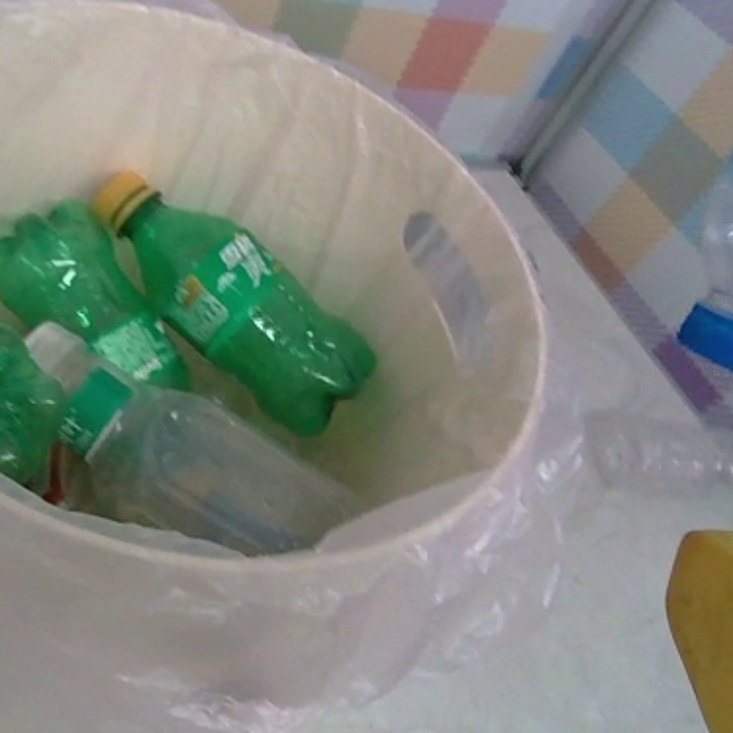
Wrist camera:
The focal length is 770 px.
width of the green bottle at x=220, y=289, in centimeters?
approx. 5.7 cm

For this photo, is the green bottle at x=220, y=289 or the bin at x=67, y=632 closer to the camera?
the bin

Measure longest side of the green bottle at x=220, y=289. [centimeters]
approx. 15.9 cm

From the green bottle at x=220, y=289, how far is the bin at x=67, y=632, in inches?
approx. 8.1 in

